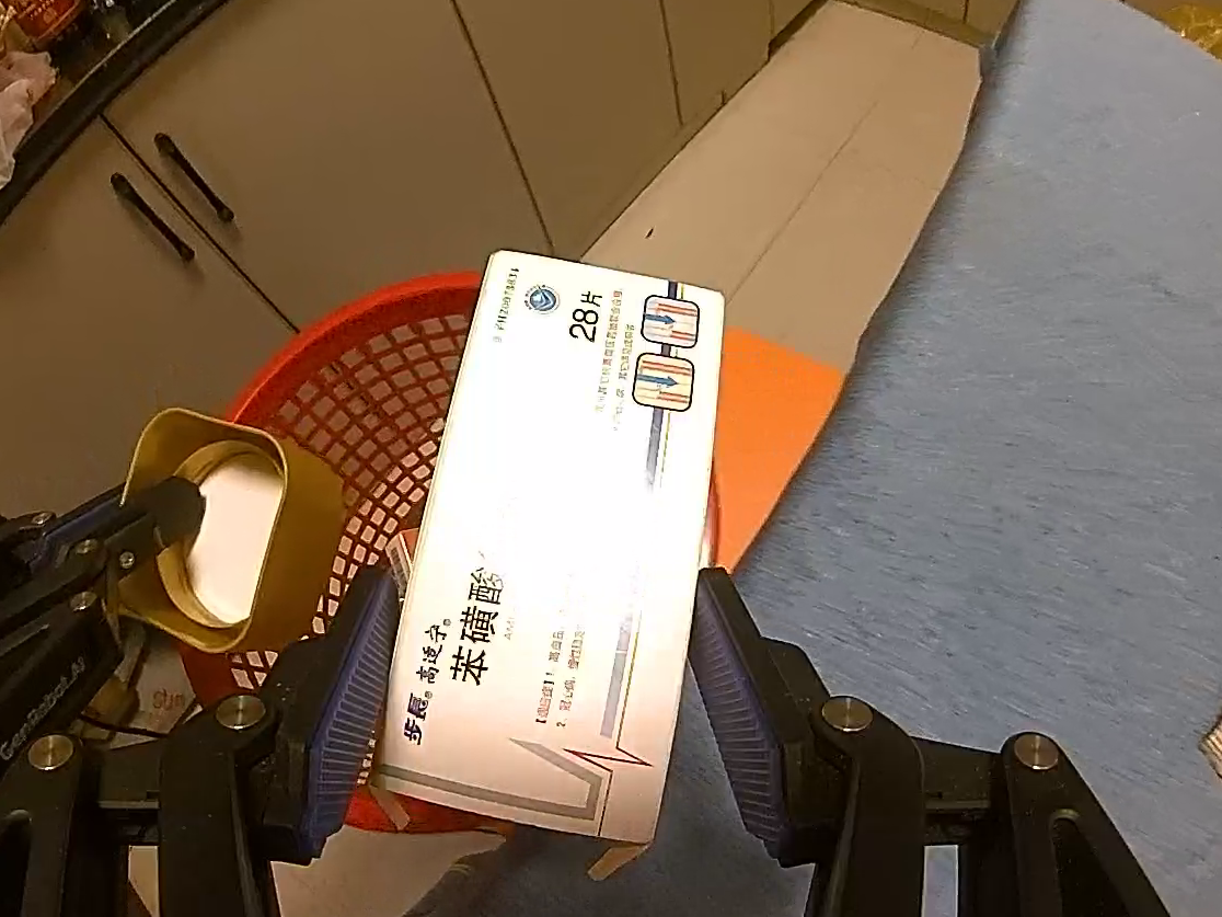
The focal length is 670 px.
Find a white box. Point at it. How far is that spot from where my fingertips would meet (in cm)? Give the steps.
Where the fingertips would meet: pixel (542, 590), depth ≈ 12.9 cm
White box: pixel (558, 552), depth ≈ 11.8 cm
Forward = object depth − fingertip depth = 11.8 − 12.9 = -1.1 cm
Right of the fingertips ≈ 0.3 cm
Down from the fingertips ≈ -1.0 cm
Total distance = √(forward² + right² + down²) = √((-1.1)² + 0.3² + (-1.0)²) = 1.5 cm
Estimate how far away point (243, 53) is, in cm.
54.3
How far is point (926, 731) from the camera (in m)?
0.153
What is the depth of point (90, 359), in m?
0.581
